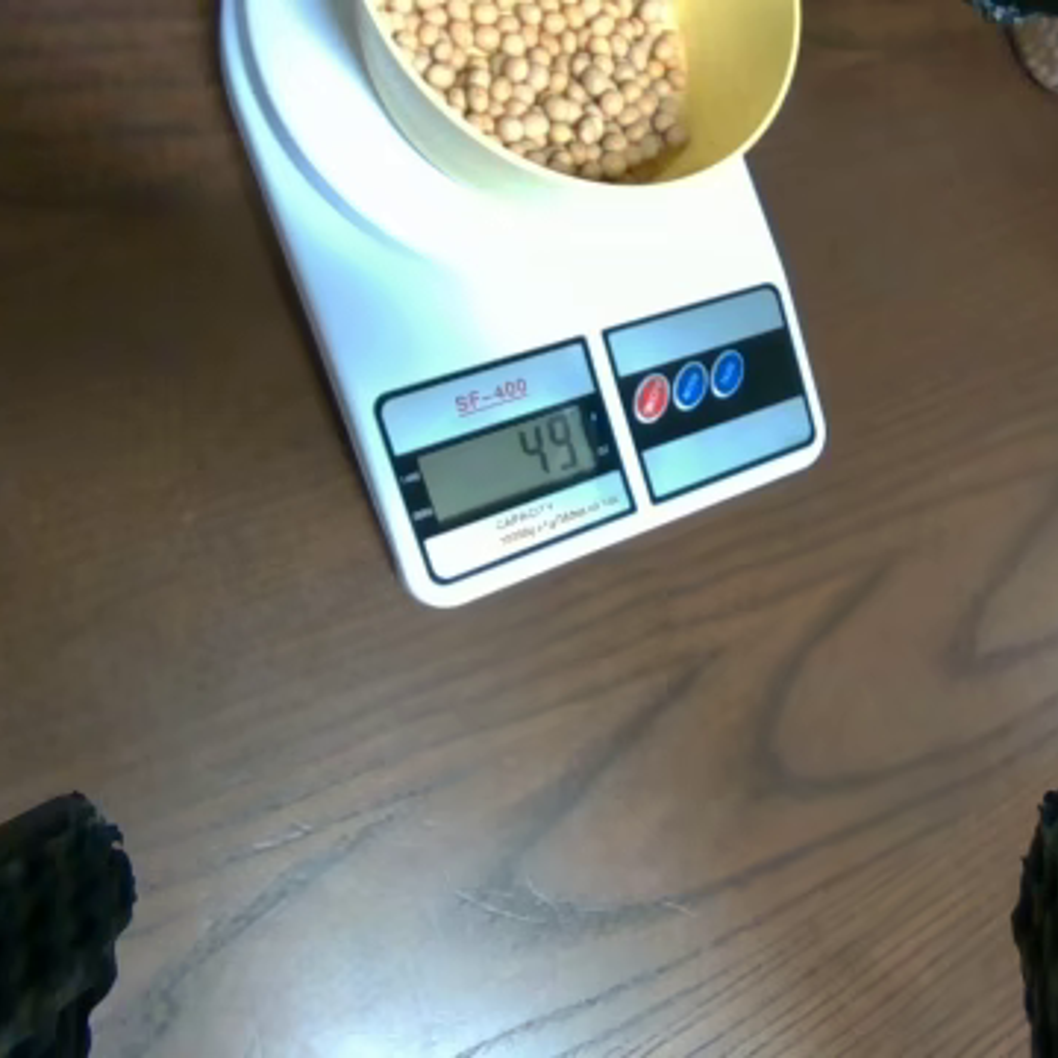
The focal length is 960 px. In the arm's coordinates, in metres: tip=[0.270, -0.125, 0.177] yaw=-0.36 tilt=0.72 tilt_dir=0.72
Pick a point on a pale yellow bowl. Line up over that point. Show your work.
Pale yellow bowl: at (727, 69)
Going straight down, the gripper lands at: (319, 748)
Offset right in the image ≈ 0.091 m
Offset up in the image ≈ 0.188 m
Image right, in the arm's axes = (cos(yaw), sin(yaw)) = (cos(-0.36), sin(-0.36)) = (0.936, -0.352)
Image up, in the arm's axes = (-sin(yaw), cos(yaw)) = (0.352, 0.936)
Move = offset right · image right + offset up · image up = 0.091 · (0.936, -0.352) + 0.188 · (0.352, 0.936) = (0.151, 0.144) m
Goal = tip + move = (0.270, -0.125) + (0.151, 0.144) = (0.421, 0.019) m
Distance to move = √(0.151² + 0.144²) = 0.209 m
Lined up already (within 0.02 m)? 0.209 ≥ 0.02, so no
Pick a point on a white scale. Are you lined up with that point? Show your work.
White scale: at (562, 339)
Going straight down, the gripper lands at: (319, 748)
Offset right in the image ≈ 0.061 m
Offset up in the image ≈ 0.120 m
Image right, in the arm's axes = (cos(yaw), sin(yaw)) = (cos(-0.36), sin(-0.36)) = (0.936, -0.352)
Image up, in the arm's axes = (-sin(yaw), cos(yaw)) = (0.352, 0.936)
Move = offset right · image right + offset up · image up = 0.061 · (0.936, -0.352) + 0.120 · (0.352, 0.936) = (0.099, 0.091) m
Goal = tip + move = (0.270, -0.125) + (0.099, 0.091) = (0.369, -0.034) m
Distance to move = √(0.099² + 0.091²) = 0.134 m
Lined up (within 0.02 m)? 0.134 ≥ 0.02, so no
